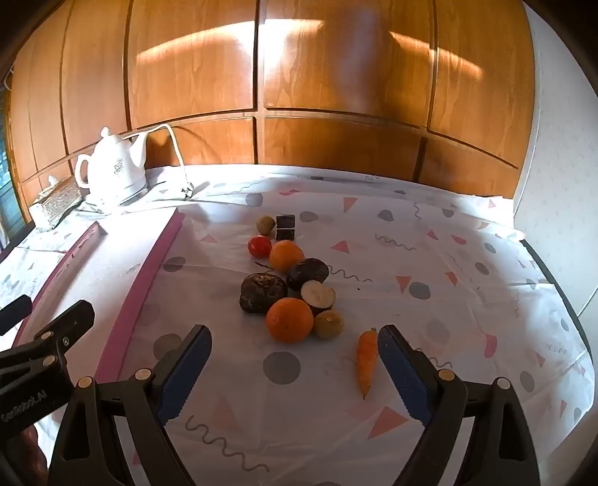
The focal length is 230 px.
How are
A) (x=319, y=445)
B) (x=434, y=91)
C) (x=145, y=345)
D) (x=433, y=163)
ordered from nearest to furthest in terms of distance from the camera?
(x=319, y=445) → (x=145, y=345) → (x=434, y=91) → (x=433, y=163)

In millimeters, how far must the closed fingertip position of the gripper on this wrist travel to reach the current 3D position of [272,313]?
59

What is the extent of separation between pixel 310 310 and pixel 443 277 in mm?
208

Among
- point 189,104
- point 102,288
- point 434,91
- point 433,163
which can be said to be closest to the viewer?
point 102,288

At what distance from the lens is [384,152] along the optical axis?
1.509 feet

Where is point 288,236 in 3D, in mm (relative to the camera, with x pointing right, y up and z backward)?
(-7, 33, -309)

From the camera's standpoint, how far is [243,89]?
39.2 cm

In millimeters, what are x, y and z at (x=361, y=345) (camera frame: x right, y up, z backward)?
(58, -72, -180)

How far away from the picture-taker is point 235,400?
0.482ft

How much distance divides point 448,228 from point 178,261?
0.46 meters

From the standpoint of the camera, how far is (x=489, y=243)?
1.135ft

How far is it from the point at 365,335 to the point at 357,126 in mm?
443

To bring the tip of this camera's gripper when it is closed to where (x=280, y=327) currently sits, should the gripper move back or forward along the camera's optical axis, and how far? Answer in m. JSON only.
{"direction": "forward", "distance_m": 0.050}

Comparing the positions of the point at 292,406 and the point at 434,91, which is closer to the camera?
the point at 292,406

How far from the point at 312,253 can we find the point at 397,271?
0.11 metres

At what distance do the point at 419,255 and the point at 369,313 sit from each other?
0.15m

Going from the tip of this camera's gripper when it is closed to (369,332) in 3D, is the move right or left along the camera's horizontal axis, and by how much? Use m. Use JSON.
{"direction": "right", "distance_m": 0.065}

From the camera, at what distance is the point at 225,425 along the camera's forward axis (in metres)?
0.13

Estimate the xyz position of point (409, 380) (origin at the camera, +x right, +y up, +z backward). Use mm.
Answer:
(45, -46, -72)

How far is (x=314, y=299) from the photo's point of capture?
8.20 inches

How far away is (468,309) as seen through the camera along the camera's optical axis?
0.22 m

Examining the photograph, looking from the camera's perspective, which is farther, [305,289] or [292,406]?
[305,289]

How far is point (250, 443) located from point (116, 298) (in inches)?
8.44

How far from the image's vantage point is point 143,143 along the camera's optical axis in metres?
0.39

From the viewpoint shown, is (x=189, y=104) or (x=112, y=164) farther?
(x=189, y=104)

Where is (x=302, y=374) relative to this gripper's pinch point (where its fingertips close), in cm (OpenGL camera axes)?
(0.5, -5.5, -4.0)

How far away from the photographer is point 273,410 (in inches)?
5.64
